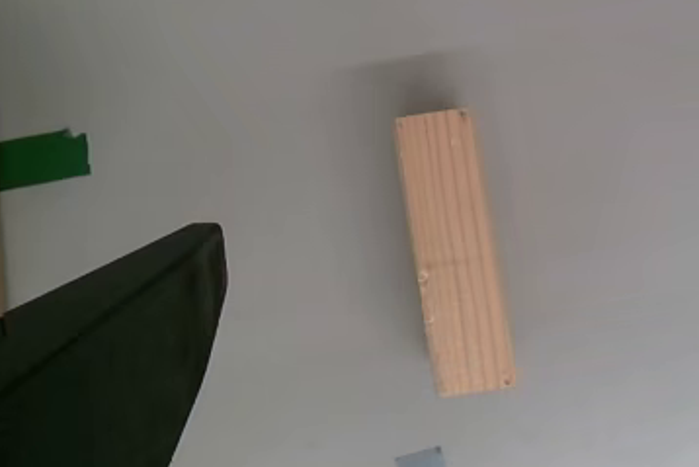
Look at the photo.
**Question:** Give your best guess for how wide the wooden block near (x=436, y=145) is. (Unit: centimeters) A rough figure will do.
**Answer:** Approximately 3 centimeters.

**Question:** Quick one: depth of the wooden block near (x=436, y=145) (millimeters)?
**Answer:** Approximately 332 millimeters.

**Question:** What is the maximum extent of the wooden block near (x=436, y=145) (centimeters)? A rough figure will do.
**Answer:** Approximately 12 centimeters.

